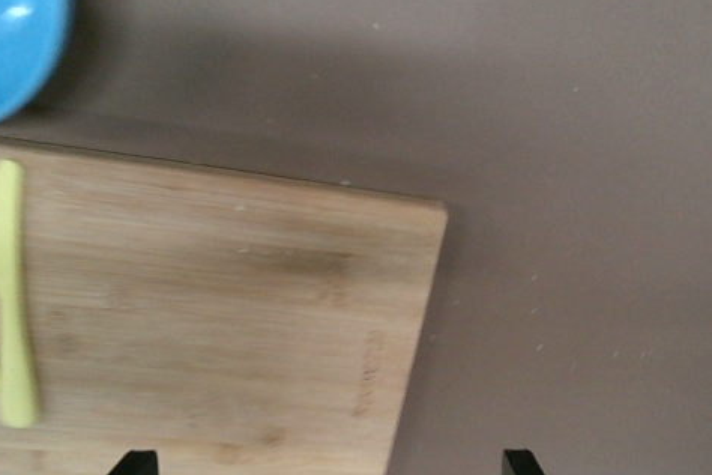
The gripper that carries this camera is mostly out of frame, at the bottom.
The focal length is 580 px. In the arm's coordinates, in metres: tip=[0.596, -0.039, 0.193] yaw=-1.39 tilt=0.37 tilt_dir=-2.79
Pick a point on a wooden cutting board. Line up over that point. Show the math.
Wooden cutting board: pixel (185, 343)
Going straight down, the gripper lands at: (327, 215)
Gap right in the picture ≈ -0.089 m
Gap up in the picture ≈ -0.077 m
Picture right, in the arm's axes = (cos(yaw), sin(yaw)) = (cos(-1.39), sin(-1.39)) = (0.180, -0.984)
Picture up, in the arm's axes = (-sin(yaw), cos(yaw)) = (0.984, 0.180)
Move = gap right · picture right + gap up · picture up = -0.089 · (0.180, -0.984) + (-0.077) · (0.984, 0.180) = (-0.092, 0.074) m
Target = tip + move = (0.596, -0.039) + (-0.092, 0.074) = (0.504, 0.035) m
Distance to move = √((-0.092)² + 0.074²) = 0.118 m
Lined up already (within 0.02 m)? 0.118 ≥ 0.02, so no
